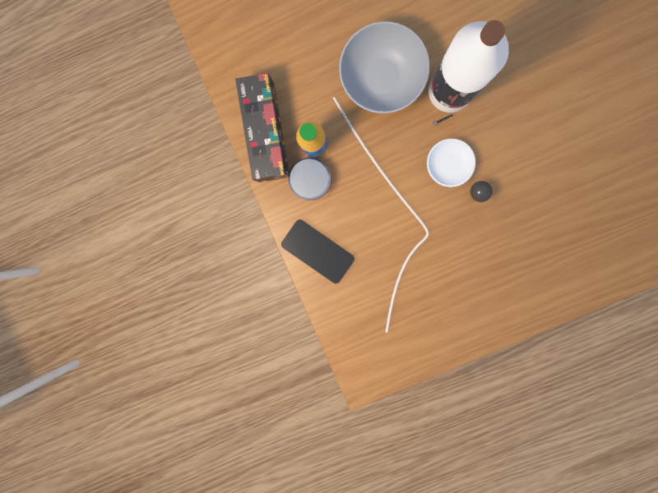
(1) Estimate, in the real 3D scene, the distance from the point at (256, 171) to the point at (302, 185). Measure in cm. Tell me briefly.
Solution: ~9.6 cm
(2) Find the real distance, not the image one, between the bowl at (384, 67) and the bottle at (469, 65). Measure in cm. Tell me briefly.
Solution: Approximately 28.2 cm.
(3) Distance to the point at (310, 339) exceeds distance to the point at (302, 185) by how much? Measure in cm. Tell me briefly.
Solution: By about 81.8 cm.
